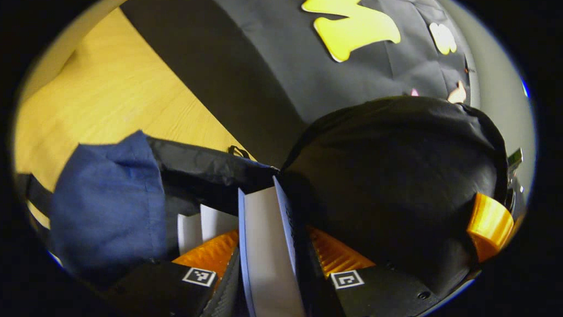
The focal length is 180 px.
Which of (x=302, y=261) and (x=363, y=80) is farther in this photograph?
(x=363, y=80)

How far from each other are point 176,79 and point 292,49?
27.9cm

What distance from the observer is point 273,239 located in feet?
0.34

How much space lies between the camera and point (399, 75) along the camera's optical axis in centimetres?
42.8

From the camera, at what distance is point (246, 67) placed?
0.34 m

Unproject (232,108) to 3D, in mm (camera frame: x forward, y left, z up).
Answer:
(400, 122, 140)

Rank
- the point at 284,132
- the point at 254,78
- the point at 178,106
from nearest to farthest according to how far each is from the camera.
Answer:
the point at 178,106 < the point at 254,78 < the point at 284,132

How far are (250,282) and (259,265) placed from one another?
0.01 meters

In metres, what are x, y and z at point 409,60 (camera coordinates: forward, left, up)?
(0.389, -0.456, 0.394)

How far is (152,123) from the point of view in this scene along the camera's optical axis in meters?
0.20

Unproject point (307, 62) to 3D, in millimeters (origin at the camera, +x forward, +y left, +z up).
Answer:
(362, -63, 266)

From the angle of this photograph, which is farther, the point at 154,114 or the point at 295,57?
the point at 295,57

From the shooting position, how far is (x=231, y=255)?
94mm

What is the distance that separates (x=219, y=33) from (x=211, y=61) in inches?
3.03

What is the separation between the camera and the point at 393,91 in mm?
461

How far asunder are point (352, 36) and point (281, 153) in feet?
1.50

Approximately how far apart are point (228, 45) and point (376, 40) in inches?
16.30

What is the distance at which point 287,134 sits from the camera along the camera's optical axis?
48.4cm

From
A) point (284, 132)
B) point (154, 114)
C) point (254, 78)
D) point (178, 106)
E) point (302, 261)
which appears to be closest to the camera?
point (302, 261)

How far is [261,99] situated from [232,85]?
0.267 feet

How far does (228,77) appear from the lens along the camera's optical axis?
0.34 m

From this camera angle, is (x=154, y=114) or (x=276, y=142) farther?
(x=276, y=142)

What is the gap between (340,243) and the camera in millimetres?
106
